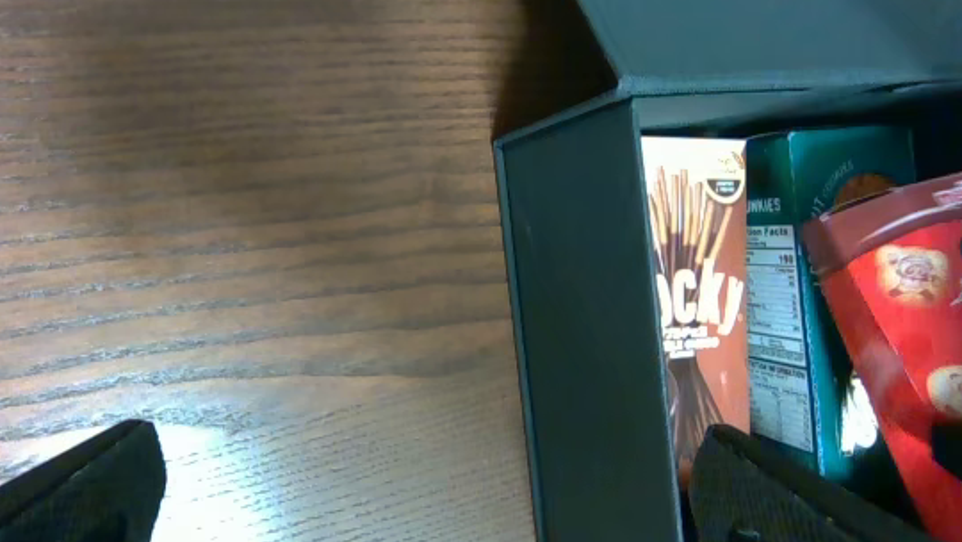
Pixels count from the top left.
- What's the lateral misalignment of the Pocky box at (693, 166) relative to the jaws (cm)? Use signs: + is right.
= 11.0
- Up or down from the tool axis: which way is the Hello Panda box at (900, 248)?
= down
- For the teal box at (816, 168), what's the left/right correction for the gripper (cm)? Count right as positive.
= 16.4
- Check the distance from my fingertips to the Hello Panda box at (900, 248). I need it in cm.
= 21.3
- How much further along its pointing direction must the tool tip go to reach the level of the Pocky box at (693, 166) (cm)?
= 15.3
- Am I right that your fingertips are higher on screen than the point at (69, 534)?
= yes
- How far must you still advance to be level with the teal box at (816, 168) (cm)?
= 15.8
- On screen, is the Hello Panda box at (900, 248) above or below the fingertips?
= above
